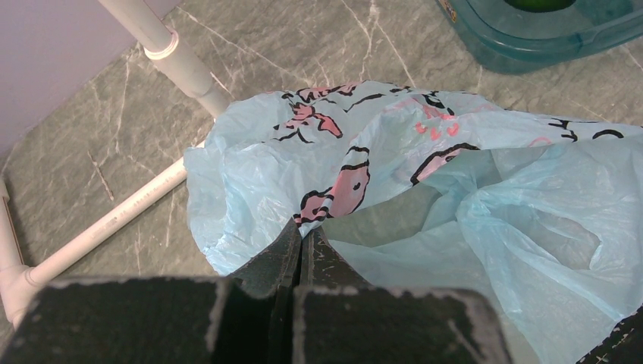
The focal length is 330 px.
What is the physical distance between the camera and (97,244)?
1.420ft

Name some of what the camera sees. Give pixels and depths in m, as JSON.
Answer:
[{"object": "bag", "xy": [251, 174], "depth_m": 0.188}]

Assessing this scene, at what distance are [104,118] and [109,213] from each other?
17.6 centimetres

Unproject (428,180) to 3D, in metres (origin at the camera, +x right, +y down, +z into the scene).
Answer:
(0.119, -0.004, 0.361)

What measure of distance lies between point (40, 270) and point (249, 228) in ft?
1.36

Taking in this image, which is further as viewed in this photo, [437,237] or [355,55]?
[355,55]

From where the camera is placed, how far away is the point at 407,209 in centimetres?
36.4

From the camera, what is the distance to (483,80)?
394 millimetres

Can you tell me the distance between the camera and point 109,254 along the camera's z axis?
43.7cm

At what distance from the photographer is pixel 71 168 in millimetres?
495

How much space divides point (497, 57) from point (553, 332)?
0.929 feet

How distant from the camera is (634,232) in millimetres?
243

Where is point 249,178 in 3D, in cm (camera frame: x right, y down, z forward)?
(-4.1, -0.3, 18.7)

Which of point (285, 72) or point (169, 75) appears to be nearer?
point (169, 75)

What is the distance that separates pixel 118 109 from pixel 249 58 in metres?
0.23

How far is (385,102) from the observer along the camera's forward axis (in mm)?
221

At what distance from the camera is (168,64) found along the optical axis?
0.29 meters

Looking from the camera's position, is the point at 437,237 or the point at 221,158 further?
the point at 437,237
